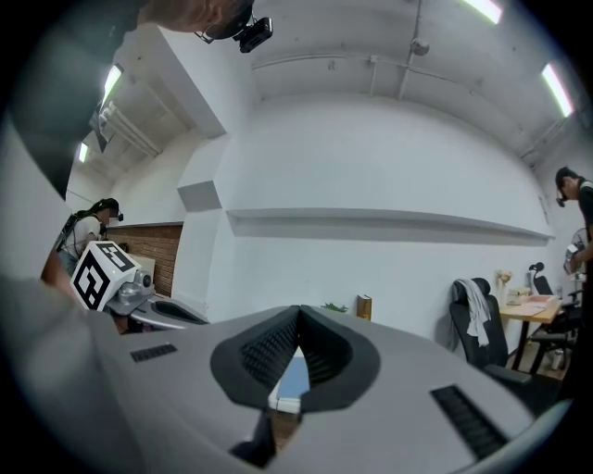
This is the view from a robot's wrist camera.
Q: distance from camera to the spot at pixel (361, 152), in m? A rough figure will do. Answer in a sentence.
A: From the lens, the spot at pixel (361, 152) is about 0.90 meters away.
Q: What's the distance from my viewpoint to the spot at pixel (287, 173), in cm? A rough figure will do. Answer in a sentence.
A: In camera coordinates, the spot at pixel (287, 173) has a depth of 93 centimeters.
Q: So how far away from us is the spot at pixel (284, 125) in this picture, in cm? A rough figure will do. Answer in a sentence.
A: The range from the camera to the spot at pixel (284, 125) is 111 centimeters.
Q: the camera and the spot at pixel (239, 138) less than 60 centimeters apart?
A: Nope
